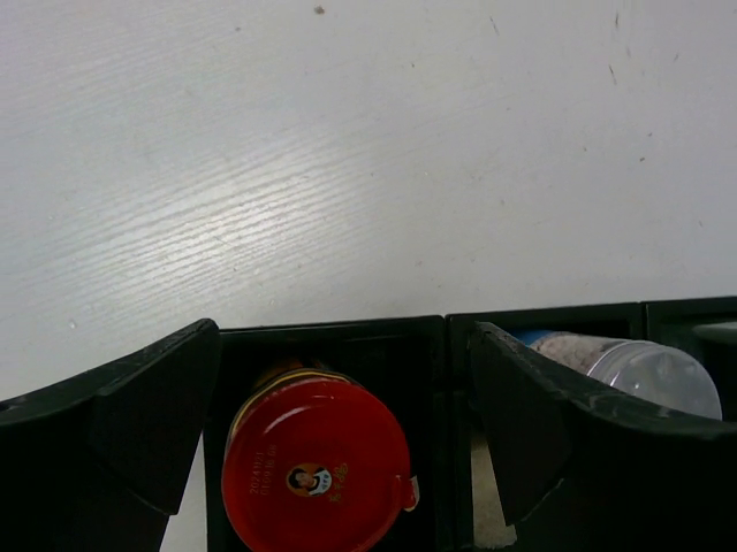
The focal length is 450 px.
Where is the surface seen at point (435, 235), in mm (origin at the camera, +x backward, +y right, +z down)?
(-314, 53, -31)

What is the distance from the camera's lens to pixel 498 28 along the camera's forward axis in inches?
12.93

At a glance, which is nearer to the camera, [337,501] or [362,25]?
[337,501]

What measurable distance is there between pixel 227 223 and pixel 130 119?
85 mm

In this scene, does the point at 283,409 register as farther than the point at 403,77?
No

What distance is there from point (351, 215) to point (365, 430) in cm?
17.4

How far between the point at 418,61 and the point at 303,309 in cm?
19.0

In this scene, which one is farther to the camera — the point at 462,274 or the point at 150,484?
the point at 462,274

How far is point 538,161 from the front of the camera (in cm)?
33.3

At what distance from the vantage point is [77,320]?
10.42 inches

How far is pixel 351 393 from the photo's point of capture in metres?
0.16

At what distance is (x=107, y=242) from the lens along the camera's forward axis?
0.883 ft

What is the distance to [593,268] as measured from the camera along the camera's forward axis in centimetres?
34.0

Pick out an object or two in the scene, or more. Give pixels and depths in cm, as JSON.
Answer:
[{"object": "red cap", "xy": [317, 466], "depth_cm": 15.2}]

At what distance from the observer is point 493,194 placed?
0.32 meters

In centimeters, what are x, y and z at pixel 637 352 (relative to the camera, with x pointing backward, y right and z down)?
(-17.1, 10.6, 2.8)

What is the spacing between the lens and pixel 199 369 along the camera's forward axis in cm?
13.2

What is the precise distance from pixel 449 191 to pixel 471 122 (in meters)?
0.05
